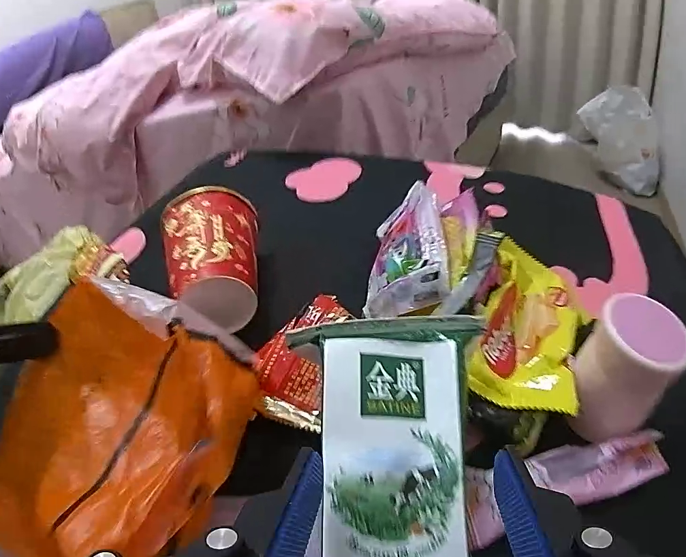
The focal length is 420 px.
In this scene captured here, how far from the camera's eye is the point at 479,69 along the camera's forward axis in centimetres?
95.7

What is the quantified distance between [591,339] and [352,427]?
0.400 feet

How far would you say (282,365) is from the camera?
0.209 m

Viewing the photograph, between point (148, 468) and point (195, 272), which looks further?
point (195, 272)

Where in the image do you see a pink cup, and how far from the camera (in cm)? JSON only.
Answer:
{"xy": [635, 365], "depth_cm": 14.5}

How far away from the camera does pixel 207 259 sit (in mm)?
238

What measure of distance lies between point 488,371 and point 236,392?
117 mm

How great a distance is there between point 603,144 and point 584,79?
0.539 meters

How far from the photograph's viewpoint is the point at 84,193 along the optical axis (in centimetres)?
79.4

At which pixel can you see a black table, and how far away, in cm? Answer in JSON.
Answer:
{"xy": [642, 220], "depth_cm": 34.4}

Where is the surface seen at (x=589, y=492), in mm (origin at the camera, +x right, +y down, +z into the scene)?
(110, 94, 147)

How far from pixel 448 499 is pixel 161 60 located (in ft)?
2.457

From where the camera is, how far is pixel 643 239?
0.319 m

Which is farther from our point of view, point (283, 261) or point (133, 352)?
point (283, 261)

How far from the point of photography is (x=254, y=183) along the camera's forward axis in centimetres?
42.7

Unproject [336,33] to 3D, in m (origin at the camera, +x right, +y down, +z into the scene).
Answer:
(-0.019, -0.303, 0.457)

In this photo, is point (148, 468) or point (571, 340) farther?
point (571, 340)

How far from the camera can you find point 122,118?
1.968 feet

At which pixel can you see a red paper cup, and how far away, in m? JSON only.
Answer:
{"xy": [210, 252], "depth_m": 0.241}

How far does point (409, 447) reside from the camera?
0.141 meters
